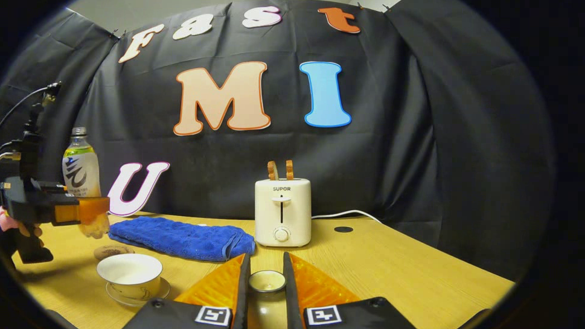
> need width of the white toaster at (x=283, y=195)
13cm
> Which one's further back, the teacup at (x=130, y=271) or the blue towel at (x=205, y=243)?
the blue towel
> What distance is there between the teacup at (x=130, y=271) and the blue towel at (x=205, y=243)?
20cm
